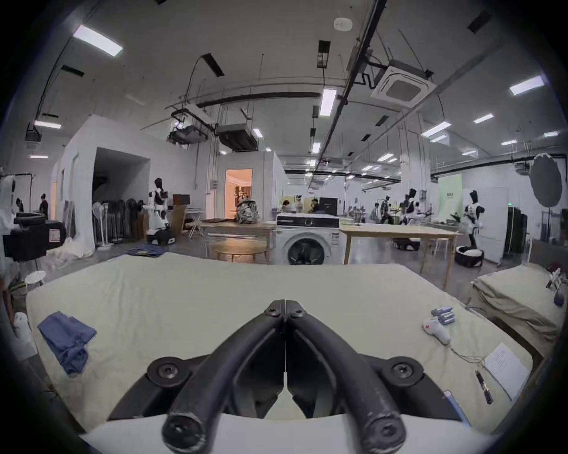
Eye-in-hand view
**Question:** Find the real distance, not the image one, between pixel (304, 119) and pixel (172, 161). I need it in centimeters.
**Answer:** 612 cm

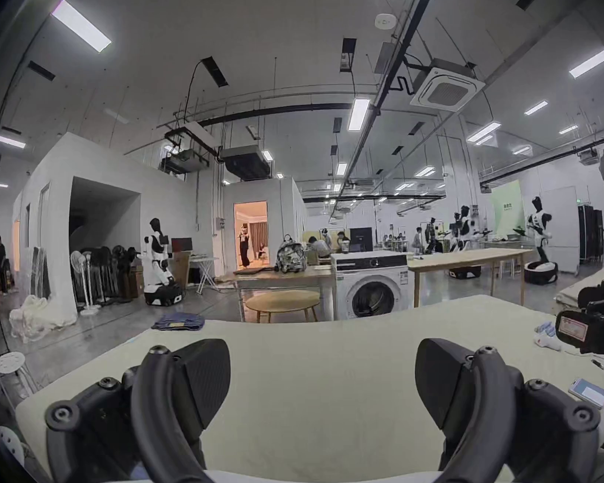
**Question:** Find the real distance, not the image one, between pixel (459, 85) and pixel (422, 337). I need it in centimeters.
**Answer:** 363 cm

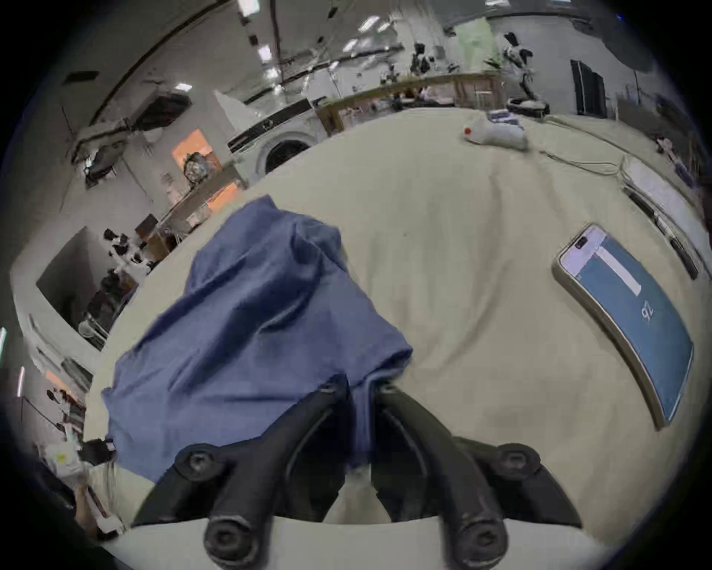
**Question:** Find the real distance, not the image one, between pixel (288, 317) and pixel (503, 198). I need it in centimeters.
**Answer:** 21 cm

